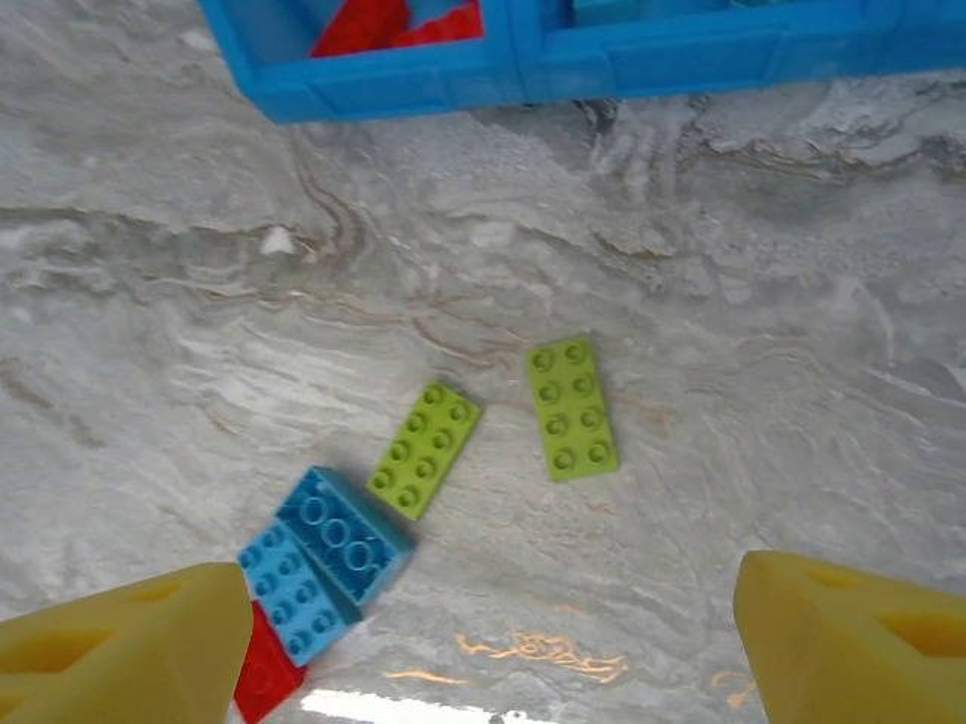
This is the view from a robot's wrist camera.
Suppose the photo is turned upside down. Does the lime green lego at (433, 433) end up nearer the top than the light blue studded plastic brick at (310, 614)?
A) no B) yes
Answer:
A)
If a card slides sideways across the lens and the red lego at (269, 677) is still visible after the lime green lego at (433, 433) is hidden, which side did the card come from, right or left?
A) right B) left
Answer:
A)
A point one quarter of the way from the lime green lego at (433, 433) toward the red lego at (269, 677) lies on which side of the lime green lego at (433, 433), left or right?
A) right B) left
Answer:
B)
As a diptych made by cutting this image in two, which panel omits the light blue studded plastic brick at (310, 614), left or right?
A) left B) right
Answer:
B)
